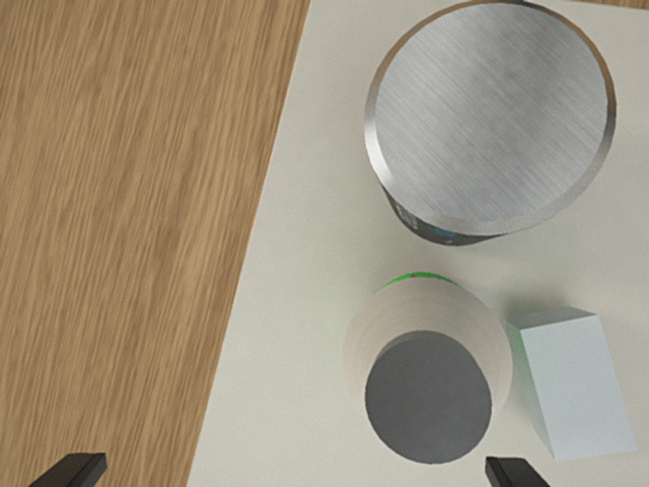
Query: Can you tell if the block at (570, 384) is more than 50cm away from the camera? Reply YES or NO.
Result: NO
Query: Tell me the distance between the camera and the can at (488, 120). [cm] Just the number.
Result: 13.2
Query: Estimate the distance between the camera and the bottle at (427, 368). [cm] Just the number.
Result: 10.6
